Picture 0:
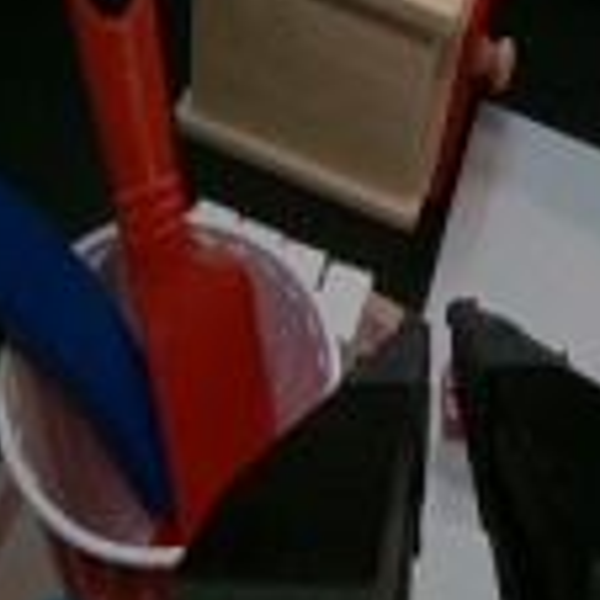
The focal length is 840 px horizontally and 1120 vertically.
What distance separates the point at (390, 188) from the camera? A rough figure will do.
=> 50 centimetres.
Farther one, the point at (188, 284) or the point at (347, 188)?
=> The point at (347, 188).
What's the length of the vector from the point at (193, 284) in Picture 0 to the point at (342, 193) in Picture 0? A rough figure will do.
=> 22 centimetres.
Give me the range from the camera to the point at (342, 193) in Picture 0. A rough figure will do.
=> 51 centimetres.
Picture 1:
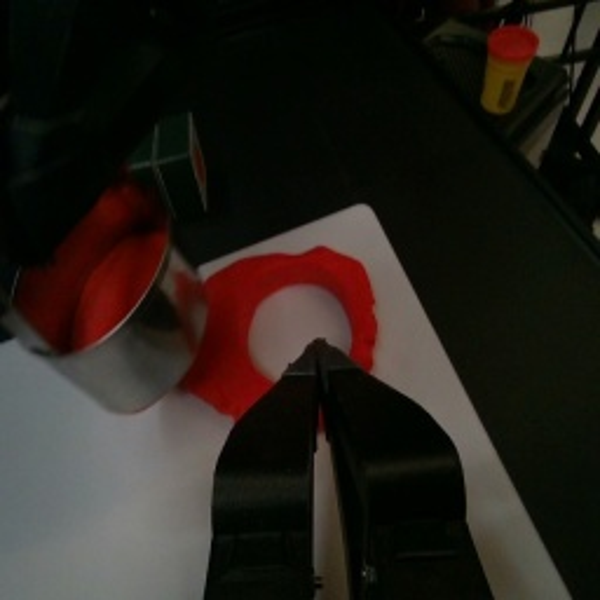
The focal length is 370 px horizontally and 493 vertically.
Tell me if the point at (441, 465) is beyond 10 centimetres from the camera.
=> No.
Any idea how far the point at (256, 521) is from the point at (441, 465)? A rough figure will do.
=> 4 centimetres.
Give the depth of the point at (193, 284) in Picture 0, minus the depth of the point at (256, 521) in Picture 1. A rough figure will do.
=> 23 centimetres.
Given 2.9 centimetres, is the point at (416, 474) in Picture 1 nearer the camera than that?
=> No.
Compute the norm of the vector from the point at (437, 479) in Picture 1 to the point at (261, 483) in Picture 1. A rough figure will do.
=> 3 centimetres.
